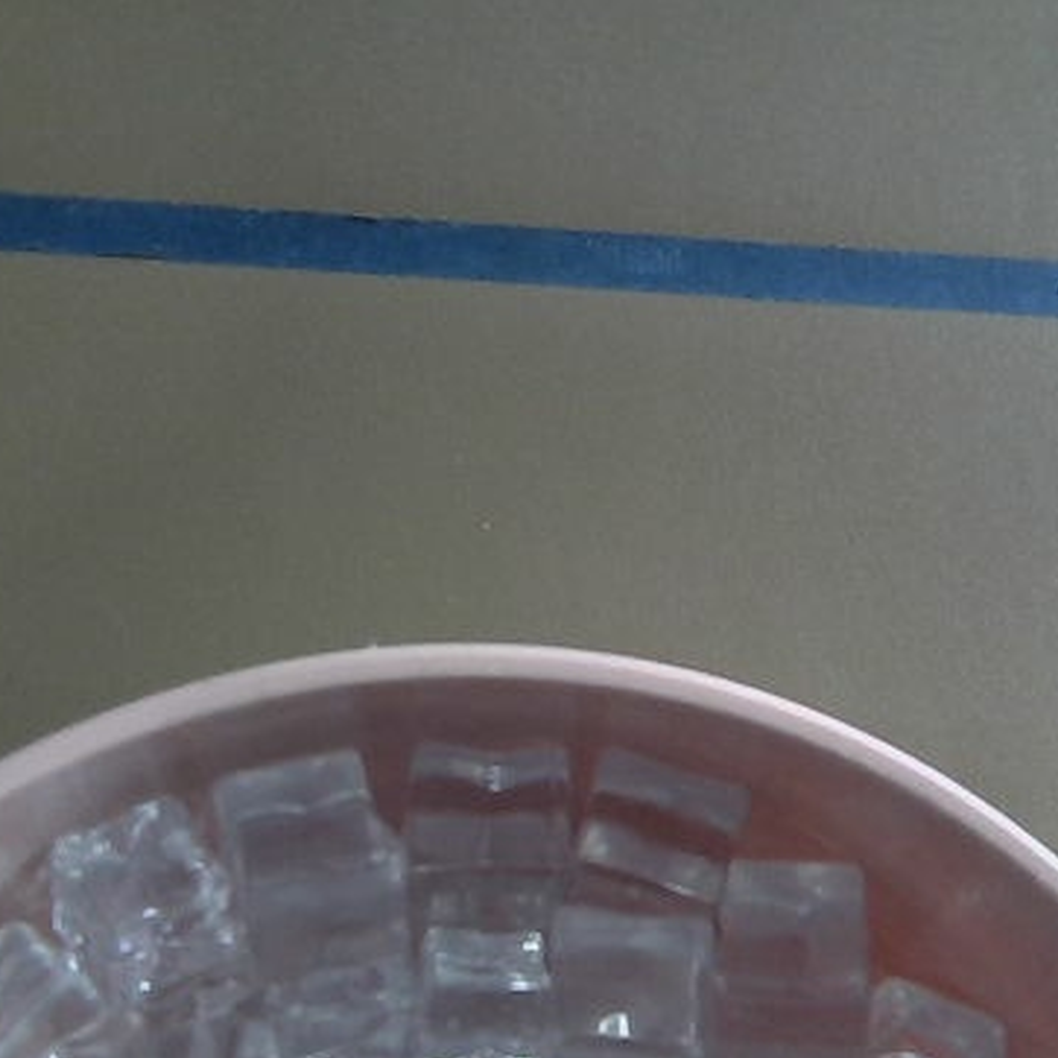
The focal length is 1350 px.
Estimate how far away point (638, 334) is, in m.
0.241
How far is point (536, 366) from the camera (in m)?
0.240
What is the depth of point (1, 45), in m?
0.233
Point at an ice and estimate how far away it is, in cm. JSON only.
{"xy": [138, 892], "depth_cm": 18.4}
